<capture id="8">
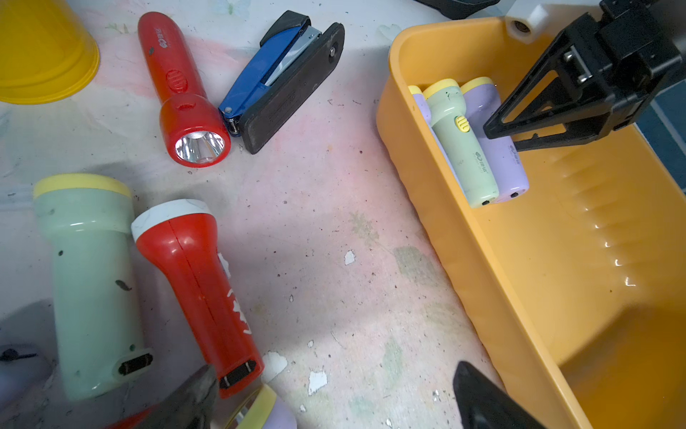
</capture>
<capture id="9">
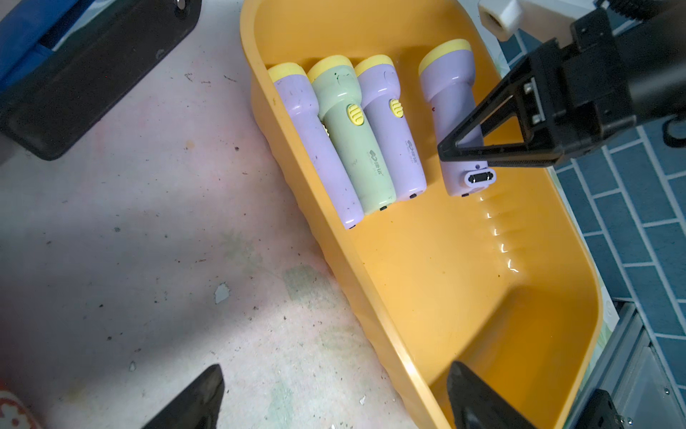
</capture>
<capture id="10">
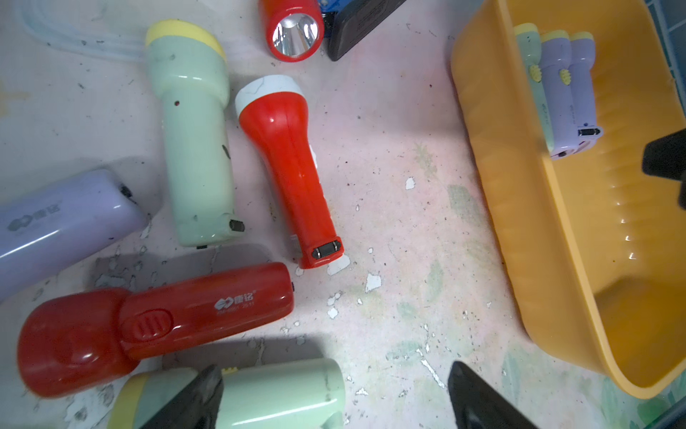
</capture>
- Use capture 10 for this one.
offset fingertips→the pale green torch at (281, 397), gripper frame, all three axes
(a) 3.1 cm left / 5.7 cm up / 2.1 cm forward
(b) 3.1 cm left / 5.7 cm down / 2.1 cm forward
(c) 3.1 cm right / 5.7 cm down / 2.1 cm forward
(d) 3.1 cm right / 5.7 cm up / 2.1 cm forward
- b
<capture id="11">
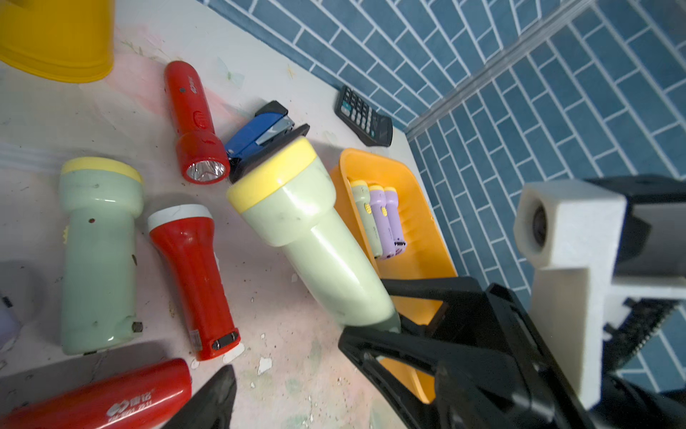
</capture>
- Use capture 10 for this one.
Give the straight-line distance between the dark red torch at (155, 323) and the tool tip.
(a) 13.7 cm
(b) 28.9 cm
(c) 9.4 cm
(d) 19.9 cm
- c
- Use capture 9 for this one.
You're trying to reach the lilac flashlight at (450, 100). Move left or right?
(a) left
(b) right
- b
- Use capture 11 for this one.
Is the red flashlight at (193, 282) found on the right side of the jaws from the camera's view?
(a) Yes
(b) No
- b
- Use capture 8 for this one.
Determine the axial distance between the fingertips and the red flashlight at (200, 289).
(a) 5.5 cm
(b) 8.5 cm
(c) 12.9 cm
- a
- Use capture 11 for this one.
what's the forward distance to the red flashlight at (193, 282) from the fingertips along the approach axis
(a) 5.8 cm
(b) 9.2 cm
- b
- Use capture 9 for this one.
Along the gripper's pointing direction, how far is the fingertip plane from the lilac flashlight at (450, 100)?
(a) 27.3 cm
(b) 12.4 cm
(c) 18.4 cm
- c
